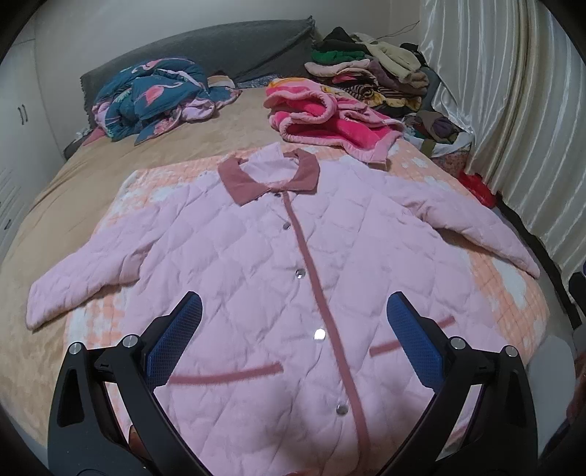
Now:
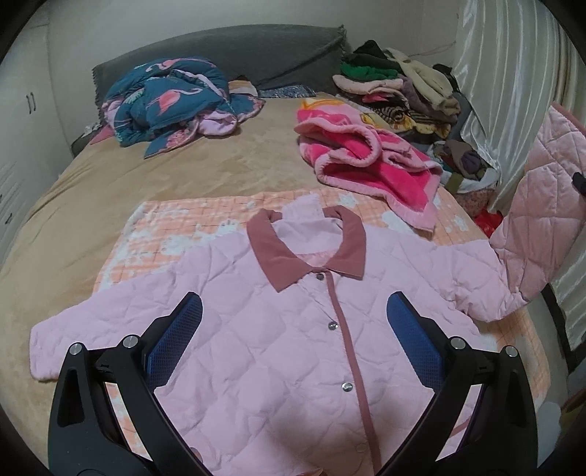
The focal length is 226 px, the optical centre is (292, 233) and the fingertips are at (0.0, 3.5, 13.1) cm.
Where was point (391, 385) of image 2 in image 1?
[344, 271]
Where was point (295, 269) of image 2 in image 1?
[256, 189]
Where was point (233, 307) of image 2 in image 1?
[203, 220]
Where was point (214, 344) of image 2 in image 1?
[185, 246]
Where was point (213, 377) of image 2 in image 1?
[181, 271]
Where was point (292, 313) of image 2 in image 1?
[251, 219]
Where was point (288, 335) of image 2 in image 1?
[248, 235]
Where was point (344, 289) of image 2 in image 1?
[299, 202]
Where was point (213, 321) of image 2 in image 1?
[186, 230]
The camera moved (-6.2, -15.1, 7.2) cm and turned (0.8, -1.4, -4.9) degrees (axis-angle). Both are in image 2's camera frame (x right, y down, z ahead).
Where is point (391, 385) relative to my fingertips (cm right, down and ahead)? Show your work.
Same point in image 1: (344, 271)
Lens distortion: too large to triangulate
Estimated depth ≈ 24.7 cm
Right of the camera ≈ 14.2 cm
Down from the camera ≈ 22.0 cm
From the fingertips = (right, down, depth) - fingertips = (14.2, 22.0, 24.7) - (0.0, 3.5, 13.1) = (14.2, 18.5, 11.6) cm
Between the fingers? no
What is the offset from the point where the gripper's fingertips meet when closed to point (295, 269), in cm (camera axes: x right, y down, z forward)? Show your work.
Same point in image 1: (256, 189)
Lens distortion: small
Corrected for the turn = (256, 189) rotated by (-0.8, 1.4, 4.9) degrees = (265, 190)
Parallax in y = 190 - 269 = -79 px
Pixels from centre = 190 - 233 = -43 px
Depth = (focal length × move down - pixels from centre × move ahead) / parallax = (226 × (-15.1) - (-43) × 7.2) / (-79) = (-3412.6 - (-309.6)) / (-79) = -3103 / (-79) = 39.3 cm
Right of the camera = (x - centre x) × depth / focal length = (295 - 292) × 39.3 / 226 = 0.5 cm
Down from the camera = (y - centre y) × depth / focal length = (269 - 233) × 39.3 / 226 = 6.3 cm
From the fingertips = (right, down, depth) - fingertips = (0.5, 6.3, 39.3) - (0.0, 3.5, 13.1) = (0.5, 2.8, 26.2) cm
Between the fingers? no
